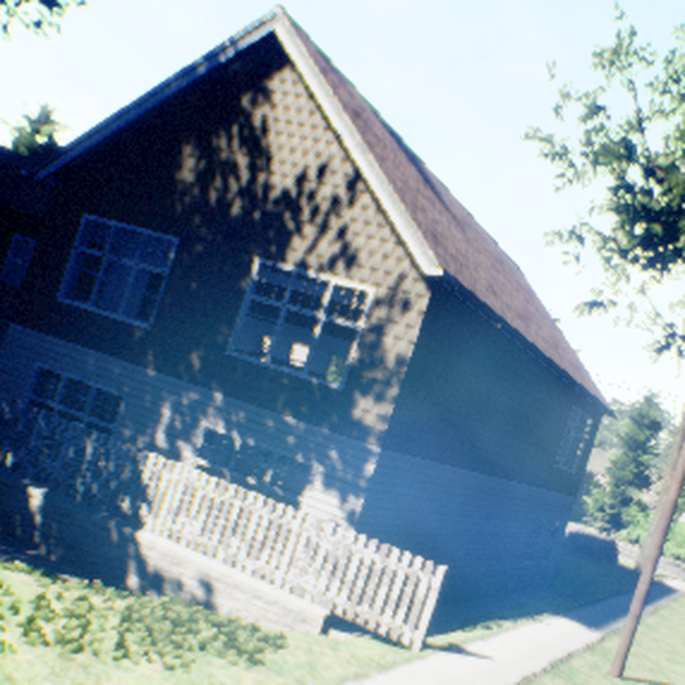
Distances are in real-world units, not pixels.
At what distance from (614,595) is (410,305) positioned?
12561 mm

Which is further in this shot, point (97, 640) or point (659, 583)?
point (659, 583)

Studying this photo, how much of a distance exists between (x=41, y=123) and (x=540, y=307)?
37.2 meters

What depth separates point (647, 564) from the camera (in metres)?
11.7

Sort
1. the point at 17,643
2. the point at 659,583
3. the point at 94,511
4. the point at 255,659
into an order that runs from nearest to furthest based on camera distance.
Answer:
the point at 17,643 < the point at 255,659 < the point at 94,511 < the point at 659,583

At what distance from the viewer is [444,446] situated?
1650 centimetres

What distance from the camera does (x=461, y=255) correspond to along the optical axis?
687 inches

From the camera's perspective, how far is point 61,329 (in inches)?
755

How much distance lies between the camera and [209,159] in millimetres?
18093

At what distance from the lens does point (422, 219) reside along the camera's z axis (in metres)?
15.8

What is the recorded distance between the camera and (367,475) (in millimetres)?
14294

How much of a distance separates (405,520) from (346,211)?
6340mm

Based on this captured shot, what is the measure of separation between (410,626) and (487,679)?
1378 millimetres

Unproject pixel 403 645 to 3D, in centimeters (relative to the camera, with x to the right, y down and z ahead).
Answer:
(90, 447, 1086)

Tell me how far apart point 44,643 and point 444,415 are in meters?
9.89

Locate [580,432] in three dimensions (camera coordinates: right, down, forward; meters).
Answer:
(8.19, 3.06, 25.09)

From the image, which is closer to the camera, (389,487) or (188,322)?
(389,487)

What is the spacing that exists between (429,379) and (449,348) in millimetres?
837

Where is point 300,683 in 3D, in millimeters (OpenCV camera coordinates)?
(-440, 3736, 8207)

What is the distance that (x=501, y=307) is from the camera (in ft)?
58.4

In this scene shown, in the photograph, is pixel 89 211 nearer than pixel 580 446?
Yes

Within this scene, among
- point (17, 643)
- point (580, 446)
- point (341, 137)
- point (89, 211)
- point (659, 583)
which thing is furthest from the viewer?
point (659, 583)

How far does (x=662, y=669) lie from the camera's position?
13.0m
